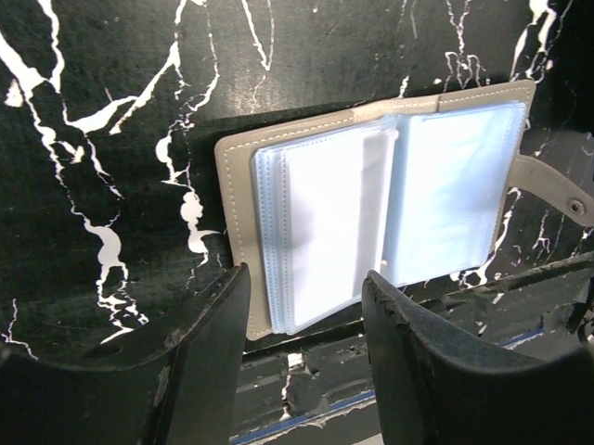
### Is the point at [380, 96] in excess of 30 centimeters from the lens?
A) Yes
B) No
B

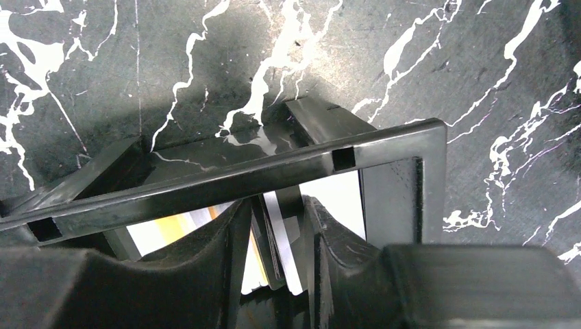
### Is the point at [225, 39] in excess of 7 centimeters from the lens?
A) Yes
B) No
A

